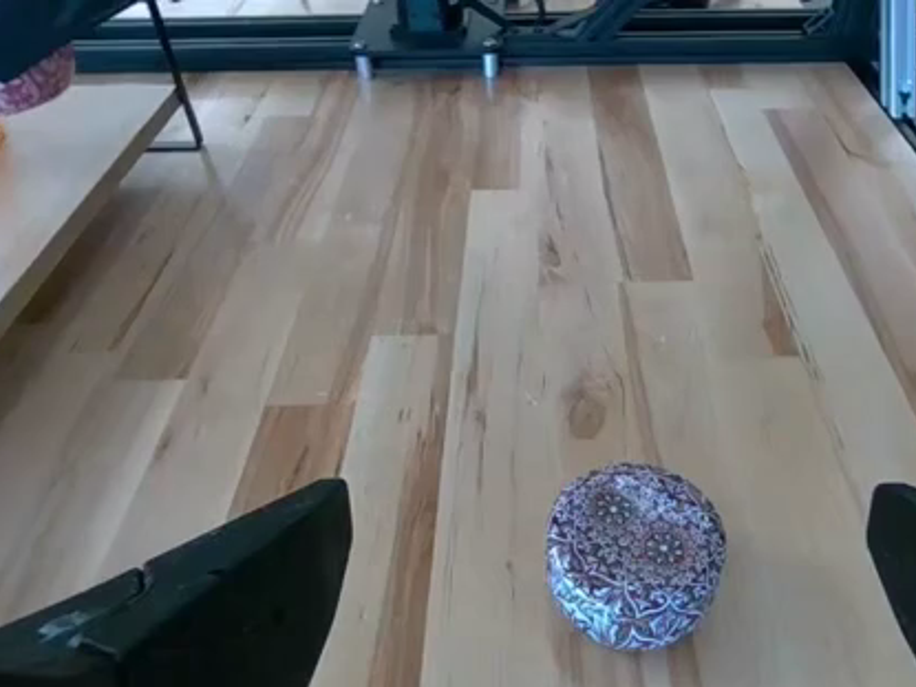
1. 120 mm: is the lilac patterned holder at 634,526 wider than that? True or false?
false
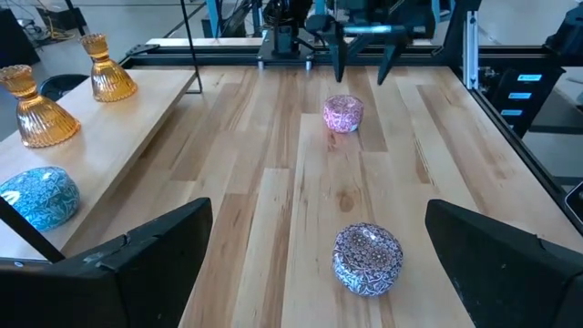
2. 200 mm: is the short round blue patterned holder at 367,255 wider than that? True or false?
false
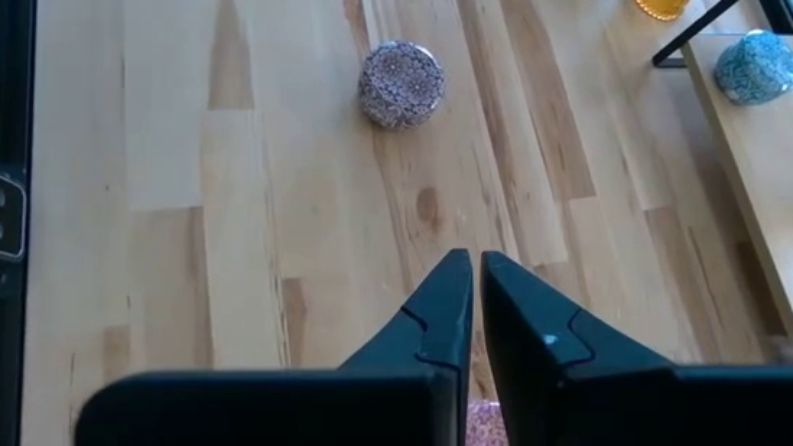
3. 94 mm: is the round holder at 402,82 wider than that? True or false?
false
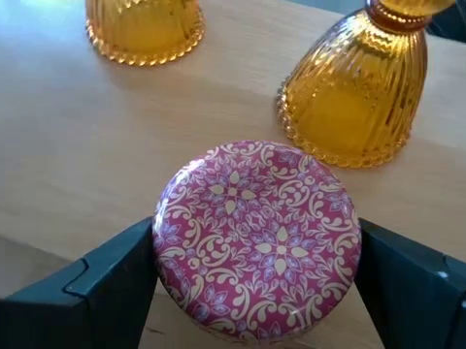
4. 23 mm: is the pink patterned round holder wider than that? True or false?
true
